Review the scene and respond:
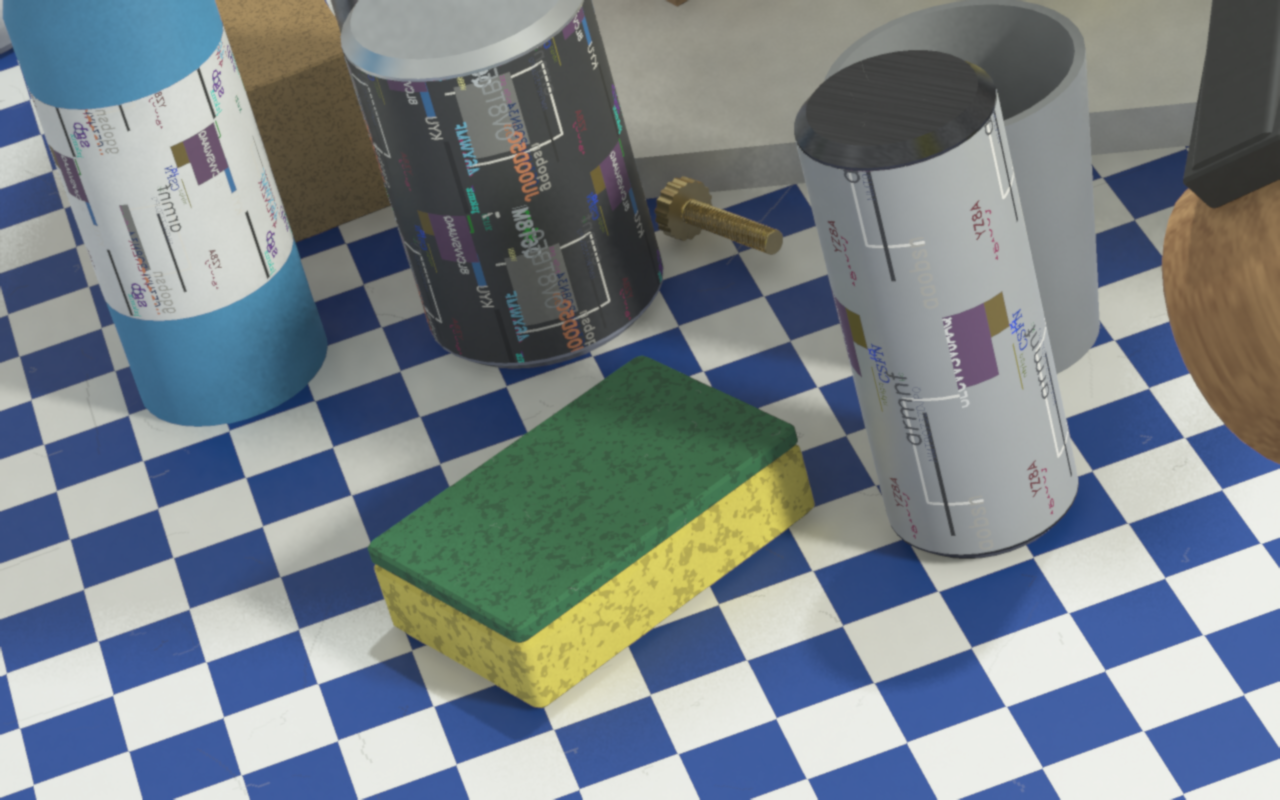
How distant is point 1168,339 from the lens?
1183mm

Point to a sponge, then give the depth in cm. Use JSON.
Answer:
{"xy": [591, 529], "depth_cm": 112.1}

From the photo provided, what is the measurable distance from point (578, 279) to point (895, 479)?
0.15 meters

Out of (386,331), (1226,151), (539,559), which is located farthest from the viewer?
(386,331)

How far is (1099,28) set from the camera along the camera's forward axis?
4.266 feet

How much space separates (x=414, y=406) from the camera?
1.24m

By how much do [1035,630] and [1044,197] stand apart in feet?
0.42

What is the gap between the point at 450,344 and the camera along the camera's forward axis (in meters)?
1.25

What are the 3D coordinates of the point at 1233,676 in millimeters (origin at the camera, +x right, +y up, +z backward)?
(151, -70, -1057)

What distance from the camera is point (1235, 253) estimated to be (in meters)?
0.57

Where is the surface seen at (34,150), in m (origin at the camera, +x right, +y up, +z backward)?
(-0.208, 0.086, -1.426)

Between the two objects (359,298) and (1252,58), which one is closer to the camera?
(1252,58)

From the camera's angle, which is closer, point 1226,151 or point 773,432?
point 1226,151

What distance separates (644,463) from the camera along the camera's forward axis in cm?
114.1

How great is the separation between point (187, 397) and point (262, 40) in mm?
136

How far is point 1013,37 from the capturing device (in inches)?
46.35

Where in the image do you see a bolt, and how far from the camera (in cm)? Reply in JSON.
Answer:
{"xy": [698, 213], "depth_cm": 127.2}

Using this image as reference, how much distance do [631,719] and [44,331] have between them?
0.31 m

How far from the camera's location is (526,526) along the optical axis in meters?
1.13
